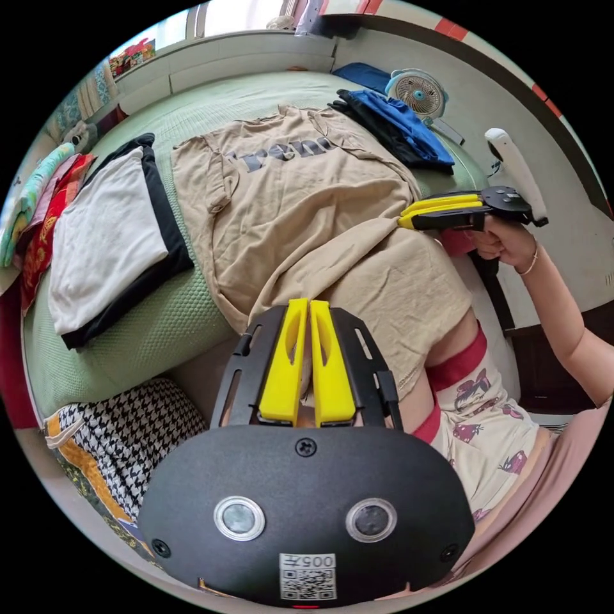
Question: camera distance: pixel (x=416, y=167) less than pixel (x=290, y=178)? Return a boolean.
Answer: false

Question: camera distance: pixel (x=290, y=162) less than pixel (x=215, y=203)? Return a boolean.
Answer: false

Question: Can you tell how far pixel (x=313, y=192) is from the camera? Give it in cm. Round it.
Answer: 27 cm

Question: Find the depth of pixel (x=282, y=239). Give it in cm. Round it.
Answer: 25 cm

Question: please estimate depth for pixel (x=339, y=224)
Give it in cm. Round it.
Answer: 26 cm

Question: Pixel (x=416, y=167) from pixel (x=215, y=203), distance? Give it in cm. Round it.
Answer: 48 cm

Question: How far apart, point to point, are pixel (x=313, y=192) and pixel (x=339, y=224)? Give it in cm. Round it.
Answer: 8 cm

